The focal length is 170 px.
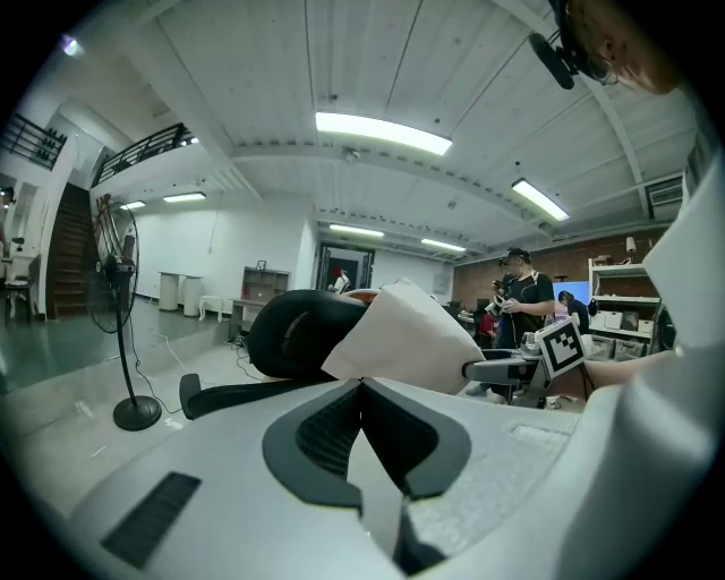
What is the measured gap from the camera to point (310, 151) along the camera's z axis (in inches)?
71.54

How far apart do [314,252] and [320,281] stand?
139.8 cm

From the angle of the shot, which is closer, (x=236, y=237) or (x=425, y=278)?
(x=236, y=237)

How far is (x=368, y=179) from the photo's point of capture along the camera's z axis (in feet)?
8.307

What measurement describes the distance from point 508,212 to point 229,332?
519.8cm

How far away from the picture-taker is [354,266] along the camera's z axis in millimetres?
5997

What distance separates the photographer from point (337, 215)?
396.1 centimetres

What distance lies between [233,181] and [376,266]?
418.9 centimetres

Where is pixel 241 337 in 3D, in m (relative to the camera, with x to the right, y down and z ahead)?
(-2.022, 0.784, 2.464)

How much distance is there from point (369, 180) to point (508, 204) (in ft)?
7.872

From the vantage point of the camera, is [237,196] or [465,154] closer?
[465,154]

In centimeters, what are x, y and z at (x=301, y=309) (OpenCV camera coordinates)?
(-8.0, 2.6, 21.8)

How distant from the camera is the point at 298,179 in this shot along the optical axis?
263.1cm

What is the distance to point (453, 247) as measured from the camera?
405.1 cm

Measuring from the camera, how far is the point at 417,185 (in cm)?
246.9

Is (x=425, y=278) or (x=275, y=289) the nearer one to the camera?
(x=275, y=289)

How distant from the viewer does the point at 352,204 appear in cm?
344.4

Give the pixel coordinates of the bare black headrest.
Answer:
(297,332)
